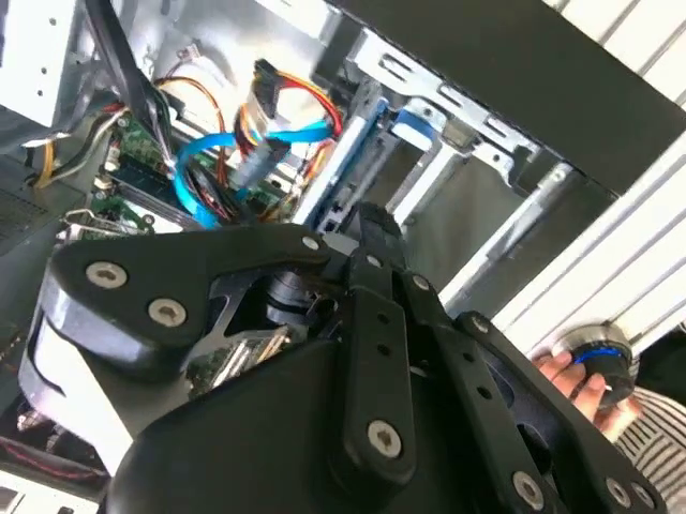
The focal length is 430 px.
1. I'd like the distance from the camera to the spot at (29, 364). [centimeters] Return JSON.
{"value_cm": 7.5}
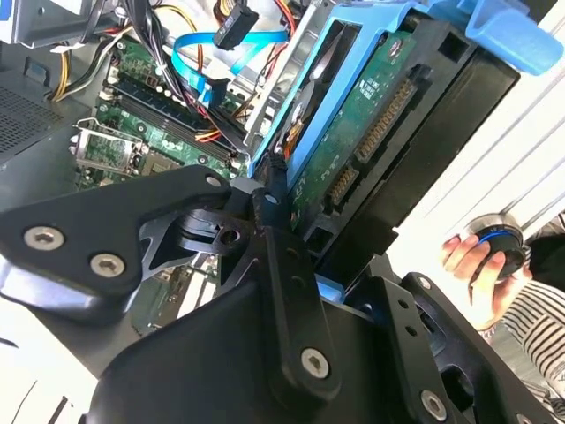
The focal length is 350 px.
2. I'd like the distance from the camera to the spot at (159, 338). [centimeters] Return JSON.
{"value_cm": 6.1}
